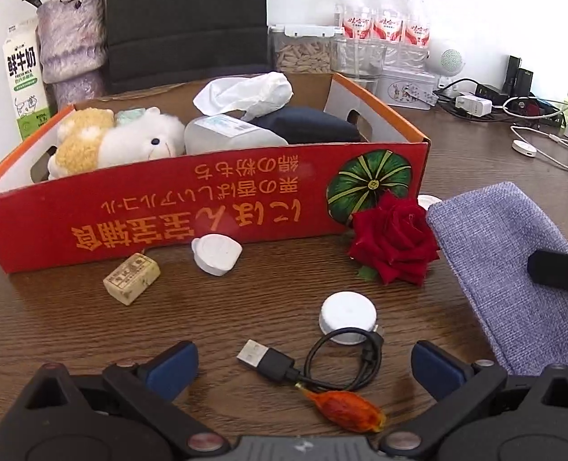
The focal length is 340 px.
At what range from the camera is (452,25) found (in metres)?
0.556

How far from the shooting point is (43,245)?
0.196 meters

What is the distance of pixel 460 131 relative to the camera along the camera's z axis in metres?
0.446

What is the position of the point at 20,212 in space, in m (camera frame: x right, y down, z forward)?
(-0.178, -0.017, 0.176)

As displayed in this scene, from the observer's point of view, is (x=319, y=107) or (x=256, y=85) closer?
(x=256, y=85)

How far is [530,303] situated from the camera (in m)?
0.140

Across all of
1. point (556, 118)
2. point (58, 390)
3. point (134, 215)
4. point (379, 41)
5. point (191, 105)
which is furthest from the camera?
point (556, 118)

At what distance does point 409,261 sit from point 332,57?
415 mm

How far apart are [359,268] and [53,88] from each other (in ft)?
2.011

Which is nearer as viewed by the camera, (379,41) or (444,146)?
(444,146)

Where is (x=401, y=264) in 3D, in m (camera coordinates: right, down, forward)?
(0.070, 0.020, 0.194)

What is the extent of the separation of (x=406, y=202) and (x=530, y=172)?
296 mm

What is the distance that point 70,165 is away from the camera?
0.227m

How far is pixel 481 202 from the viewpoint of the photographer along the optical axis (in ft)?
0.577

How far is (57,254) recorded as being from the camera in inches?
8.02

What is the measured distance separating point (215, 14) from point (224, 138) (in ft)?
1.160

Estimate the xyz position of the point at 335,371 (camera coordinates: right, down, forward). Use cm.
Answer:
(2.5, 6.8, 15.3)

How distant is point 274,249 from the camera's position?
0.227 metres

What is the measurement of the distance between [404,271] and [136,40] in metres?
0.511

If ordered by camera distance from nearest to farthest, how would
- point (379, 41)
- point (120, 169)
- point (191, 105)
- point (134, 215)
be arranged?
point (120, 169) → point (134, 215) → point (191, 105) → point (379, 41)

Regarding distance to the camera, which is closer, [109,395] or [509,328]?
[109,395]

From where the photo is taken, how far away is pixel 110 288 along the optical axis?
185 mm

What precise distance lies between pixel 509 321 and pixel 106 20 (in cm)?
61.7
